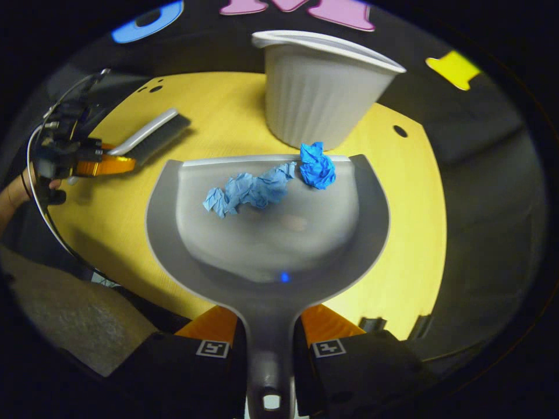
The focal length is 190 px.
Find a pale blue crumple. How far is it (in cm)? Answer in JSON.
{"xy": [250, 190], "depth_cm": 17.4}
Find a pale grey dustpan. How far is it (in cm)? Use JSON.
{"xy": [266, 261], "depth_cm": 15.6}
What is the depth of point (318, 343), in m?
0.07
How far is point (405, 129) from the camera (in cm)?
36.4
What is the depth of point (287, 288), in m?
0.14
